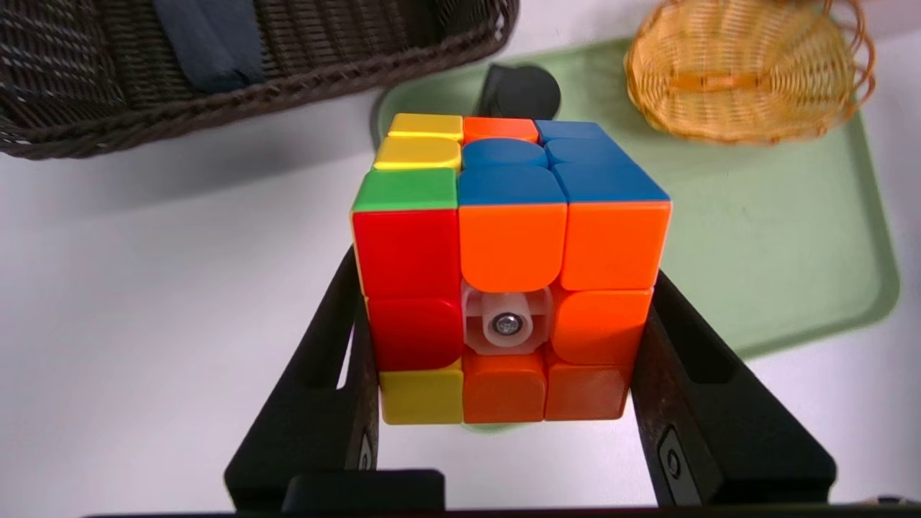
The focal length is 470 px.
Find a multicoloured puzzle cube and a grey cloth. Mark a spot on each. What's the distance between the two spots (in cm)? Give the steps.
Multicoloured puzzle cube: pixel (513, 214), depth ≈ 8.8 cm
Grey cloth: pixel (209, 26), depth ≈ 28.2 cm
Gap across the image ≈ 21.2 cm
Depth gap = 28.2 − 8.8 = 19.4 cm
Straight-line distance = √(gap across the image² + depth gap²) = √(21.2² + 19.4²) = 28.7 cm
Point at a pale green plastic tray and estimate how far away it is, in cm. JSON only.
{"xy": [778, 261], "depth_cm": 37.2}
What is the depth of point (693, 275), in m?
0.366
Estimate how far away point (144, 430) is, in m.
0.335
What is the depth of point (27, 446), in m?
0.329
